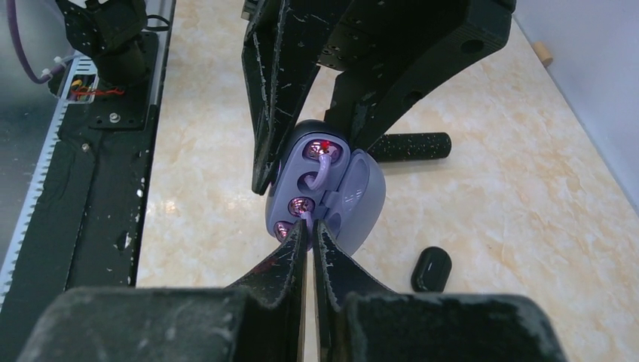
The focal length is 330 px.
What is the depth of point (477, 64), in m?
0.62
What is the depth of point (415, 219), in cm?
43.9
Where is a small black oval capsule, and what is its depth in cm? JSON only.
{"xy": [433, 267], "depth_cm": 38.6}
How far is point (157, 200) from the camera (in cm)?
40.6
